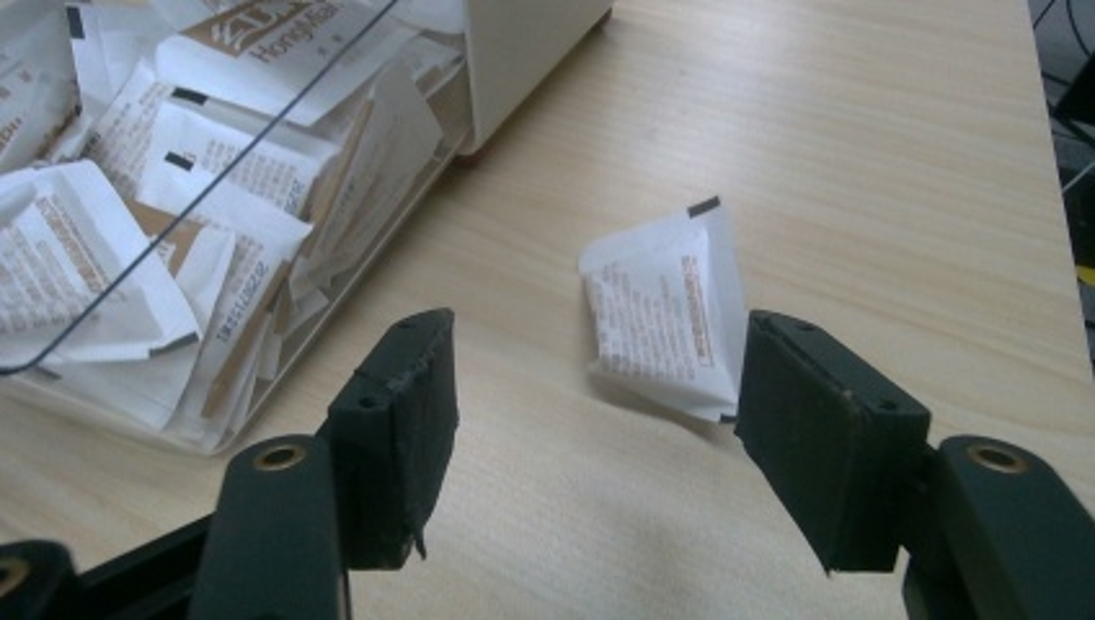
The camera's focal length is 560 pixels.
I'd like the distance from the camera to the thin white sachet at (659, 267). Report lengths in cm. 17 centimeters
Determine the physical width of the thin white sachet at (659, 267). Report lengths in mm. 41 millimeters
